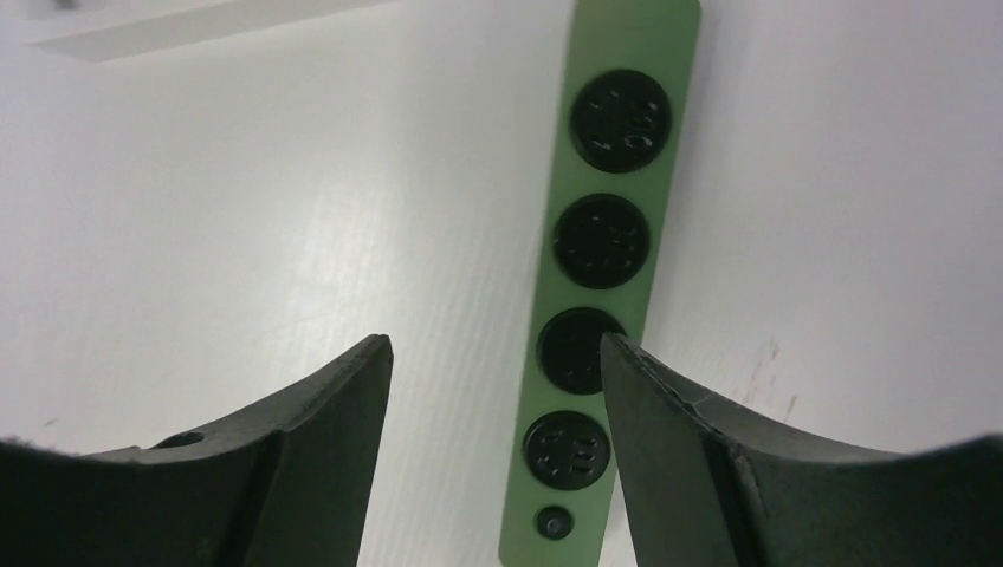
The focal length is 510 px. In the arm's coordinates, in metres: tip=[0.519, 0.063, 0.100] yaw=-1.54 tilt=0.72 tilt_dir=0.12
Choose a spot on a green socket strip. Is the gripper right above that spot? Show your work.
Green socket strip: pixel (632, 46)
Where the gripper would land: (510, 289)
Error right in the image ≈ 0.045 m
Error up in the image ≈ 0.096 m
Image right, in the arm's axes = (cos(yaw), sin(yaw)) = (cos(-1.54), sin(-1.54)) = (0.031, -1.000)
Image up, in the arm's axes = (-sin(yaw), cos(yaw)) = (1.000, 0.031)
Move = error right × image right + error up × image up = 0.045 × (0.031, -1.000) + 0.096 × (1.000, 0.031) = (0.097, -0.042) m
Goal = tip + move = (0.519, 0.063) + (0.097, -0.042) = (0.616, 0.021) m
Length of the move = √(0.097² + (-0.042)²) = 0.106 m
Lined up (within 0.02 m)? 0.106 ≥ 0.02, so no
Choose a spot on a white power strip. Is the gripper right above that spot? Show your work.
White power strip: pixel (98, 30)
Where the gripper would land: (510, 289)
Error right in the image ≈ -0.161 m
Error up in the image ≈ 0.107 m
Image right, in the arm's axes = (cos(yaw), sin(yaw)) = (cos(-1.54), sin(-1.54)) = (0.031, -1.000)
Image up, in the arm's axes = (-sin(yaw), cos(yaw)) = (1.000, 0.031)
Move = error right × image right + error up × image up = -0.161 × (0.031, -1.000) + 0.107 × (1.000, 0.031) = (0.102, 0.164) m
Goal = tip + move = (0.519, 0.063) + (0.102, 0.164) = (0.621, 0.227) m
Length of the move = √(0.102² + 0.164²) = 0.193 m
Lined up (within 0.02 m)? 0.193 ≥ 0.02, so no
